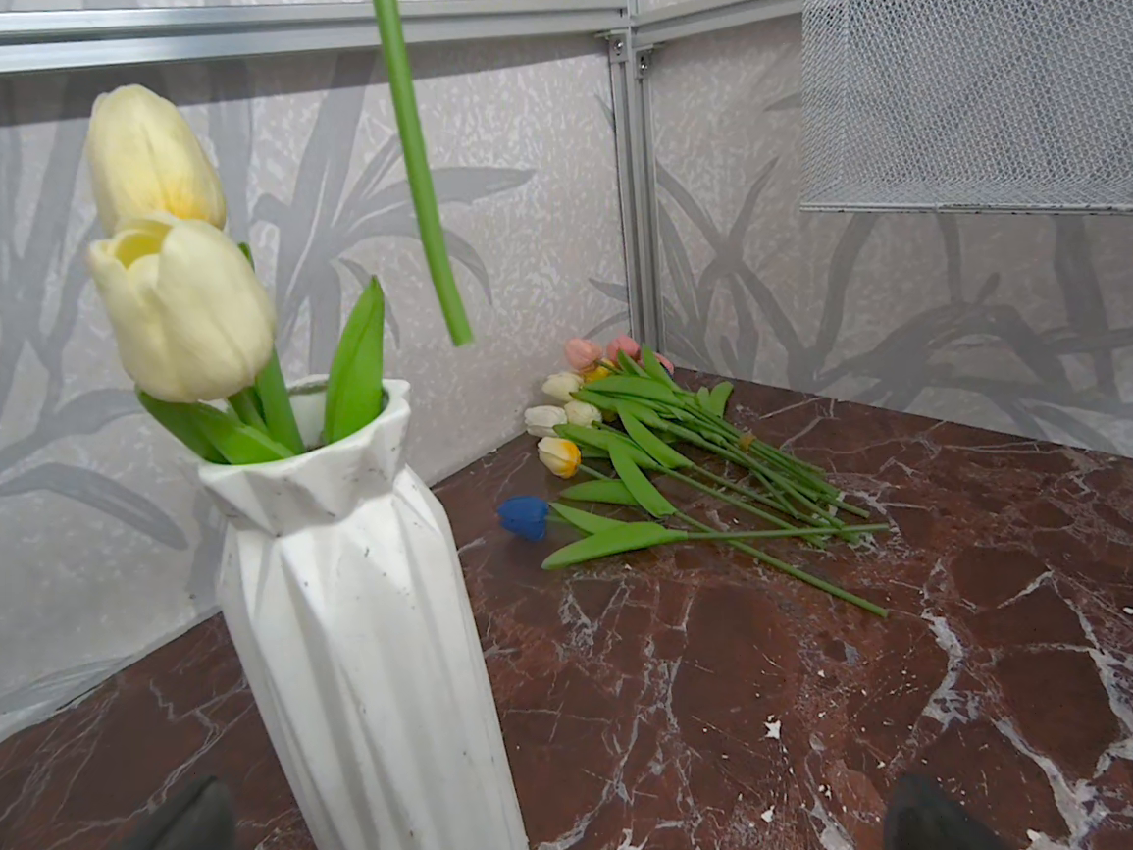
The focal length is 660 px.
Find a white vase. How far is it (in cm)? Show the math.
Location: (341, 594)
Opposite edges: (270, 733), (483, 669)
Size in pixels = √((483 − 270)² + (733 − 669)²) = 222 px
True size ≈ 7.4 cm
Distance from the camera = focal length × true size / size in pixels = 660 × 7.4 / 222 = 22.0 cm
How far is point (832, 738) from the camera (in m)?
0.363
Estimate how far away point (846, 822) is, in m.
0.323
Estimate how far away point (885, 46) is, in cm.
57.6
